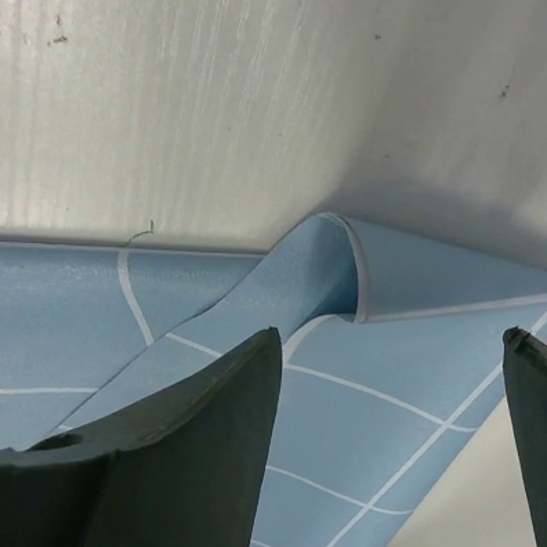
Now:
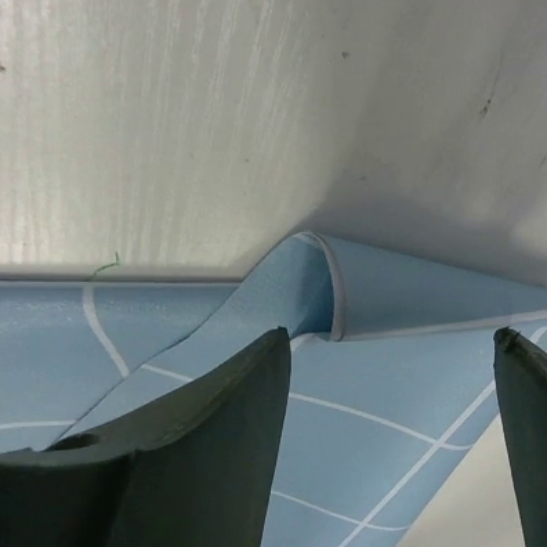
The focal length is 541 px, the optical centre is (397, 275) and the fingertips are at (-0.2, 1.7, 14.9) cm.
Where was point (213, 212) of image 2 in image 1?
[245, 183]
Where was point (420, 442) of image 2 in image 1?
[428, 423]
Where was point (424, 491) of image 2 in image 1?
[430, 473]
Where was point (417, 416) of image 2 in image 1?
[427, 396]
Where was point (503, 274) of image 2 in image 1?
[515, 257]
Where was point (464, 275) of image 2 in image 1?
[477, 254]
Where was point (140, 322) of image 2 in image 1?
[169, 290]
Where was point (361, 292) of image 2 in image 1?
[383, 273]
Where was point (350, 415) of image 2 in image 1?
[364, 393]
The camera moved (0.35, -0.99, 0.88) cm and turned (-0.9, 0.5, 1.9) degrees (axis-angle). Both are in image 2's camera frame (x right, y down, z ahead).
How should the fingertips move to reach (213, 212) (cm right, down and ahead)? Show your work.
Same point in image 1: (245, 183)
Lens distortion: small
With the camera's turn undone = (245, 183) rotated by (0.9, -0.5, -1.9) degrees = (236, 179)
Disparity in y = 179 - 212 = -33 px
Pixels from centre = 179 - 275 = -96 px
Depth = (focal length × move down - pixels from centre × move ahead) / disparity = (541 × (-0.99) - (-96) × 0.88) / (-33) = (-535.59 - (-84.48)) / (-33) = -451.11 / (-33) = 13.7 cm
Right of the camera = (x - centre x) × depth / focal length = (213 - 397) × 13.7 / 541 = -4.7 cm
Down from the camera = (y - centre y) × depth / focal length = (212 - 275) × 13.7 / 541 = -1.6 cm
Offset = (right, down, depth) - fingertips = (-4.7, -1.6, 13.7) - (-0.2, 1.7, 14.9) = (-4.5, -3.3, -1.2) cm
If I closed now, would that point be between the fingertips? no
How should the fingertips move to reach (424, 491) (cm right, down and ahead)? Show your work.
Same point in image 1: (430, 473)
Lens distortion: small
With the camera's turn undone = (430, 473) rotated by (0.9, -0.5, -1.9) degrees = (431, 462)
Disparity in y = 462 - 491 = -29 px
Pixels from centre = 462 - 275 = 187 px
Depth = (focal length × move down - pixels from centre × move ahead) / disparity = (541 × (-0.99) - 187 × 0.88) / (-29) = (-535.59 - 164.56) / (-29) = -700.15 / (-29) = 24.1 cm
Right of the camera = (x - centre x) × depth / focal length = (424 - 397) × 24.1 / 541 = 1.2 cm
Down from the camera = (y - centre y) × depth / focal length = (491 - 275) × 24.1 / 541 = 9.6 cm
Offset = (right, down, depth) - fingertips = (1.2, 9.6, 24.1) - (-0.2, 1.7, 14.9) = (1.4, 7.9, 9.2) cm
If I closed now, would that point be between the fingertips? no
